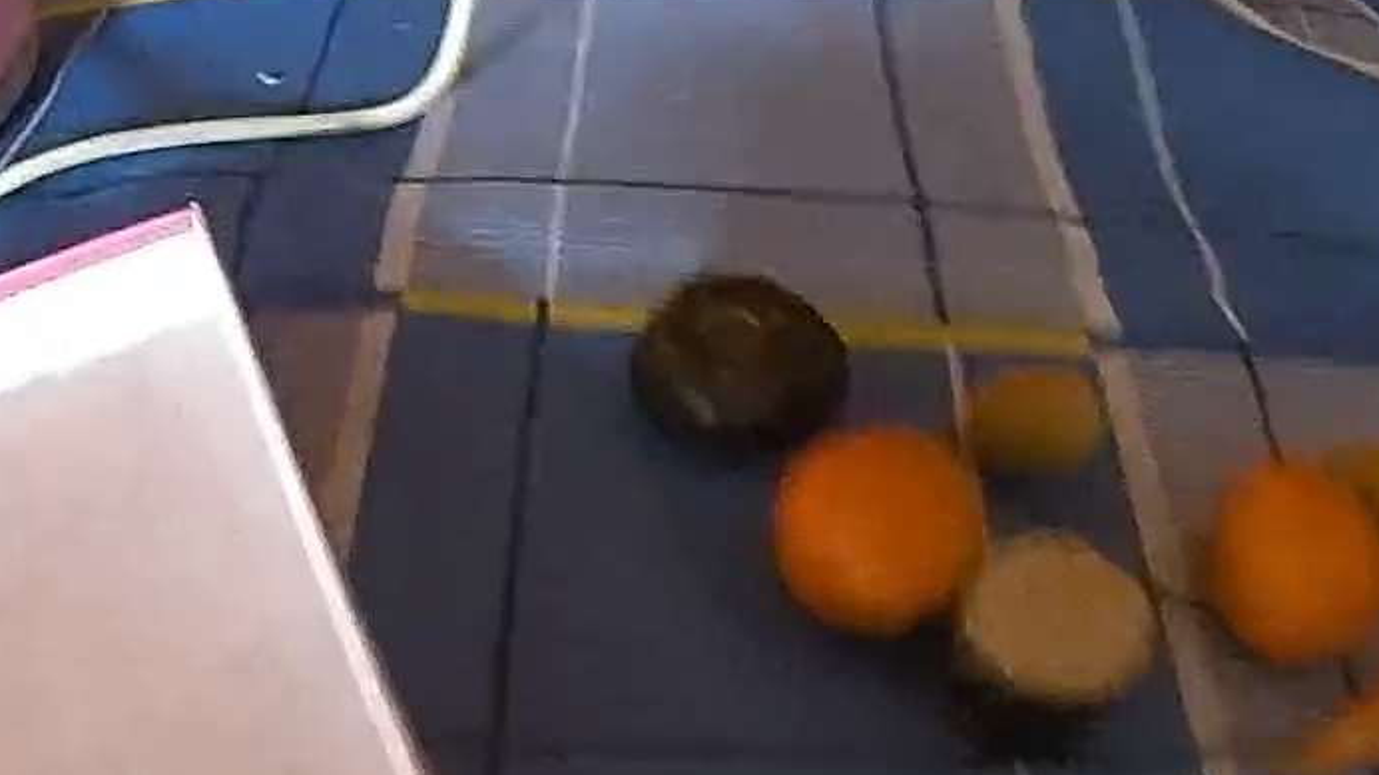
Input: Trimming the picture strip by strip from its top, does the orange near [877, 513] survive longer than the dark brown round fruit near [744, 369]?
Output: yes
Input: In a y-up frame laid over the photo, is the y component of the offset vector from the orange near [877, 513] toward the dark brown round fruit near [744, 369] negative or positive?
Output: positive
